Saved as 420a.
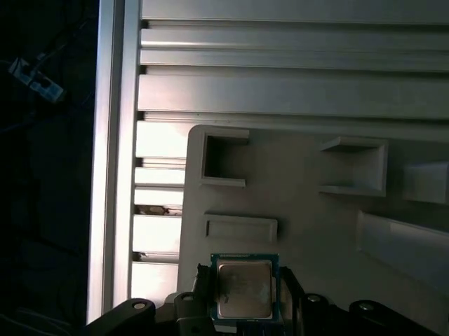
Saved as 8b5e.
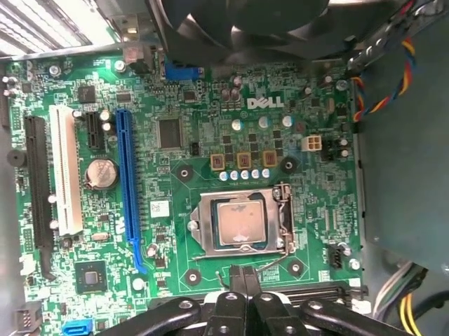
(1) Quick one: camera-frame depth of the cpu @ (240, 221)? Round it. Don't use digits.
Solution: Nineteen centimetres.
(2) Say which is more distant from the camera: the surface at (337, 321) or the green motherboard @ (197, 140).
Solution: The green motherboard @ (197, 140).
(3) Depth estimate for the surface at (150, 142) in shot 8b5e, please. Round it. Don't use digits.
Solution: Nineteen centimetres.
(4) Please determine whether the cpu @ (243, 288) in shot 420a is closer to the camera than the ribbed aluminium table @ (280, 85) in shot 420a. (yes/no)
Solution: Yes.
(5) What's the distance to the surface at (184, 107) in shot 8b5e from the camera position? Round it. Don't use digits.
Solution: Nineteen centimetres.
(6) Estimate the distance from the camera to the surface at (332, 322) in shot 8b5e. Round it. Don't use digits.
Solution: Nine centimetres.
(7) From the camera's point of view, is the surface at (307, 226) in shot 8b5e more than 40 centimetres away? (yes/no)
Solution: No.
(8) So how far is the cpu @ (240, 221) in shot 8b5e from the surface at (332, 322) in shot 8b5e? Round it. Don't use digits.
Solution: Ten centimetres.
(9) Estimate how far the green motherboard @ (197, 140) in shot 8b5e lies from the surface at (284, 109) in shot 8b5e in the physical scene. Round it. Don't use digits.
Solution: Seven centimetres.
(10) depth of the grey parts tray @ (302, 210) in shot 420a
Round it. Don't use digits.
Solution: Twenty-two centimetres.
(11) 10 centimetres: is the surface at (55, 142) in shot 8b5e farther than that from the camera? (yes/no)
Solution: Yes.
